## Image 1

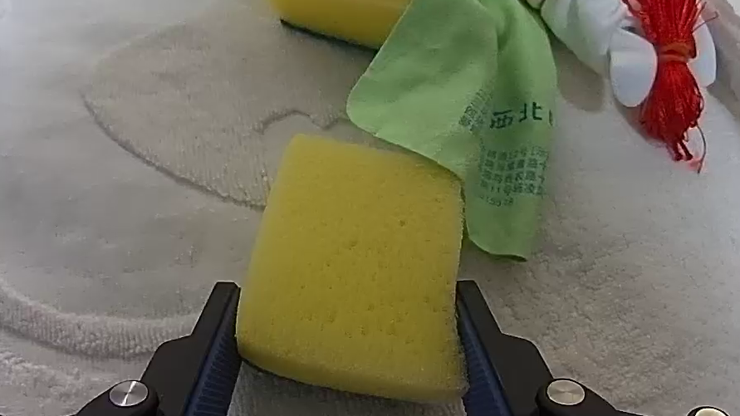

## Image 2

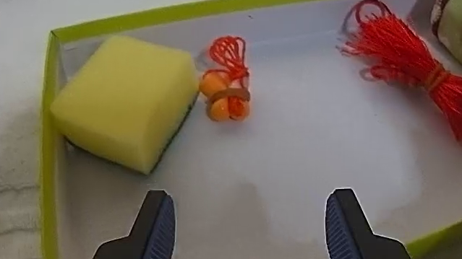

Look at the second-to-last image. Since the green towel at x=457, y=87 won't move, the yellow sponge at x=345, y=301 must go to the right in the image to meet it.
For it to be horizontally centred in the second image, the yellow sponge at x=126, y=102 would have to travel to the right.
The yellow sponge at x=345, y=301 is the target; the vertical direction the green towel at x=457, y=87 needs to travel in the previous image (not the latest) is down.
